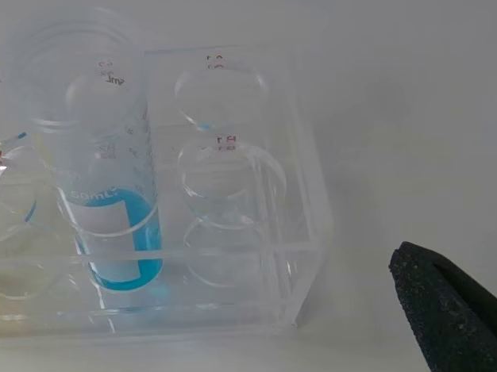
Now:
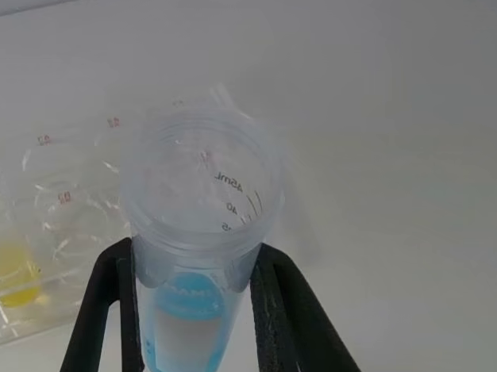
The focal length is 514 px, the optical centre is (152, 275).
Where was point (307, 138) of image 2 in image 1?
[428, 160]
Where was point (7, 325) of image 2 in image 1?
out of view
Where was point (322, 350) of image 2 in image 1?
on the gripper
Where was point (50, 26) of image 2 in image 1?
out of view
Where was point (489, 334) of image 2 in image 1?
out of view
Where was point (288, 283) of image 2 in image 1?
on the gripper
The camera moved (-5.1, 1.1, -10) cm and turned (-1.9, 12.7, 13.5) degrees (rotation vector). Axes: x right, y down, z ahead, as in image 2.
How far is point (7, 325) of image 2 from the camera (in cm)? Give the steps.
Match in image 1: out of view, so can't triangulate
Depth by eye ≈ 29.3 cm
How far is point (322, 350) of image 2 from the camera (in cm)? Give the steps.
Match in image 1: it moves with the camera, so can't triangulate
Depth by eye ≈ 9.1 cm
